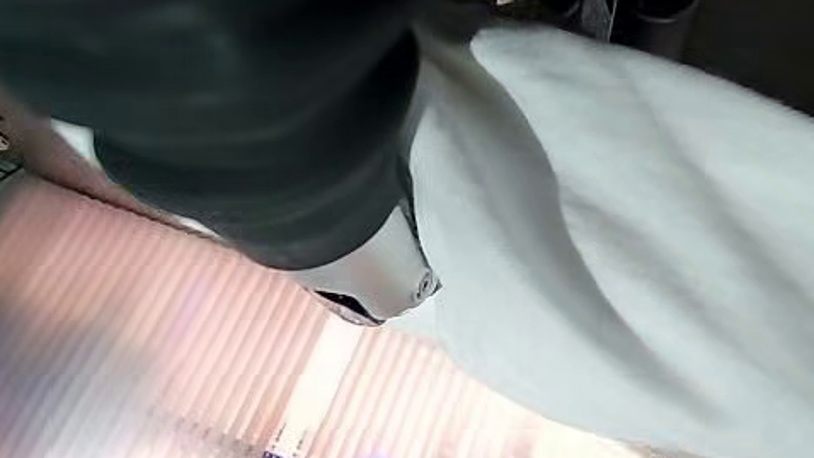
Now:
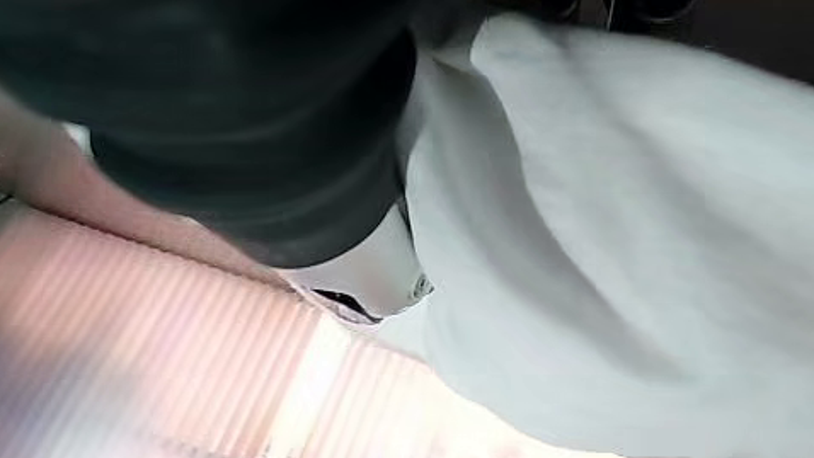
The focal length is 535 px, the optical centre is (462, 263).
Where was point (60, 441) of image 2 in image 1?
[70, 417]
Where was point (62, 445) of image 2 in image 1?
[72, 420]
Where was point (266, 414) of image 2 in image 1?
[280, 397]
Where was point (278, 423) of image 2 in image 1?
[292, 406]
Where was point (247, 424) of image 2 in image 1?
[261, 407]
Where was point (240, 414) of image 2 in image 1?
[254, 396]
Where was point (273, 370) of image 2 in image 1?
[287, 352]
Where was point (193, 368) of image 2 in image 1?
[206, 348]
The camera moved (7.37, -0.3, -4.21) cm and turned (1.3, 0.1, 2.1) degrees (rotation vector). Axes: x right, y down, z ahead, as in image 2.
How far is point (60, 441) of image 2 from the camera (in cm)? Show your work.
In image 1: (70, 417)
Lens distortion: small
Corrected for the turn = (70, 417) rotated by (-1.3, -0.1, -2.1) degrees = (72, 445)
Parallax in x = 72 - 60 = 12 px
Pixels from centre = 72 - 462 = -390 px
Depth = (focal length * move right - pixels from centre * move ahead) / parallax = (535 * 7.37 - (-390) * (-4.21)) / 12 = (3942.95 - 1641.9) / 12 = 2301.05 / 12 = 191.8 cm
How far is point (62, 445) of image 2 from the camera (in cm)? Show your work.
In image 1: (72, 420)
Lens distortion: small
Corrected for the turn = (72, 420) rotated by (-1.3, -0.1, -2.1) degrees = (74, 448)
Parallax in x = 74 - 62 = 12 px
Pixels from centre = 74 - 462 = -388 px
Depth = (focal length * move right - pixels from centre * move ahead) / parallax = (535 * 7.37 - (-388) * (-4.21)) / 12 = (3942.95 - 1633.48) / 12 = 2309.47 / 12 = 192.5 cm
